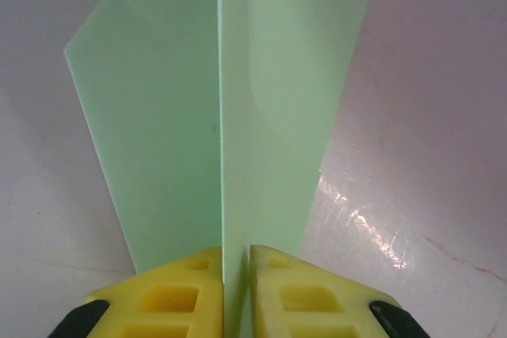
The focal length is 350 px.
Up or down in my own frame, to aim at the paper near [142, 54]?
up
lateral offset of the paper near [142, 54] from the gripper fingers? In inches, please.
left: 1.3 inches
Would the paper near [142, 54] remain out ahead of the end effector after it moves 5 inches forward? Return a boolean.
false
